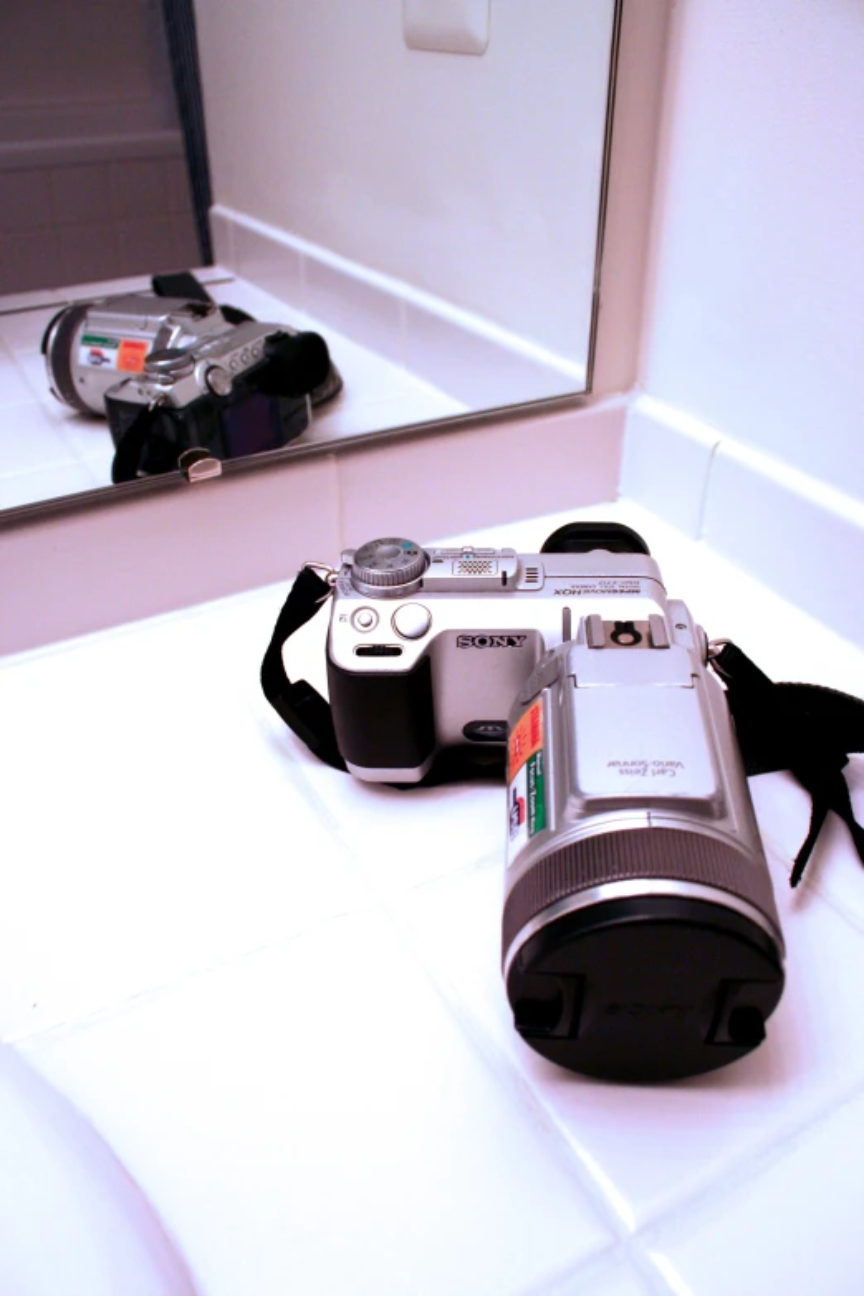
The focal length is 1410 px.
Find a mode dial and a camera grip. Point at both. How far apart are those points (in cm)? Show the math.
Mode dial: at (388, 565), depth ≈ 53.4 cm
Camera grip: at (384, 719), depth ≈ 53.9 cm
Offset in the image plane ≈ 5.8 cm
Depth offset = 53.9 − 53.4 = 0.5 cm
Straight-line distance = √(offset in the image plane² + depth offset²) = √(5.8² + 0.5²) = 5.8 cm
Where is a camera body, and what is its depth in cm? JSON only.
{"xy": [636, 858], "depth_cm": 43.0}
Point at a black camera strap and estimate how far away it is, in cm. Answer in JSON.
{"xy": [300, 692], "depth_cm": 60.0}
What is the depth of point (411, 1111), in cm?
46.3
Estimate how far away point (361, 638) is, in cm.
52.4
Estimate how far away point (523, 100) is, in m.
0.738
